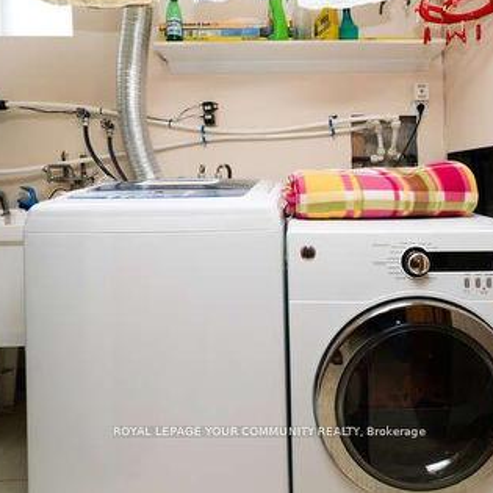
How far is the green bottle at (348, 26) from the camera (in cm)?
189.5
